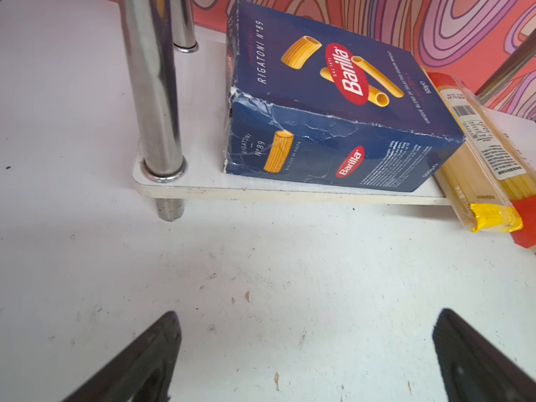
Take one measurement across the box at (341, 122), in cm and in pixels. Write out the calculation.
Actual size ≈ 15.6 cm
Edge pixels: (335, 184), (351, 32)
Size in the image = sqrt((351 - 335)^2 + (184 - 32)^2) = 153 px
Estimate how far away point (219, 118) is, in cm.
24.4
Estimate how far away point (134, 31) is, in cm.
11.4
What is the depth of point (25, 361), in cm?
16.4
